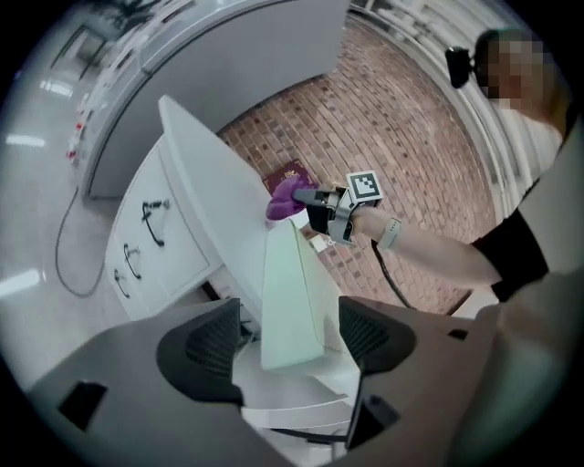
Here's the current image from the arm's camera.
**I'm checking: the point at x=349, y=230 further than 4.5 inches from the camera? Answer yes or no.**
Yes

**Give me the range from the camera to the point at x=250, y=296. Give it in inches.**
Around 6.0 inches.

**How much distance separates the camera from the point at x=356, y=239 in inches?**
About 29.1 inches.

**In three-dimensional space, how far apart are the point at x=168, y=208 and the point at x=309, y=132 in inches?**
Straight line: 30.6 inches.

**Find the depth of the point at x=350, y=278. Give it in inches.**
Its depth is about 30.3 inches.

